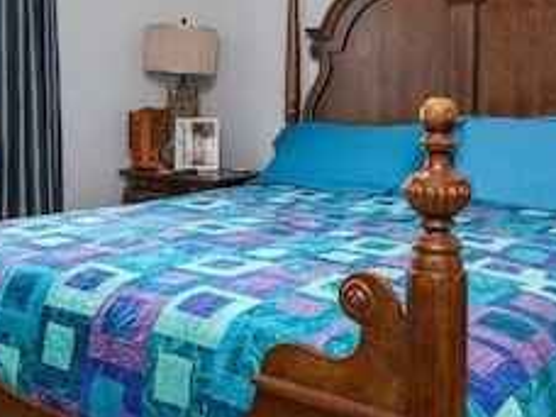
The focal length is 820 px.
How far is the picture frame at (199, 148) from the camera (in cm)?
434.0
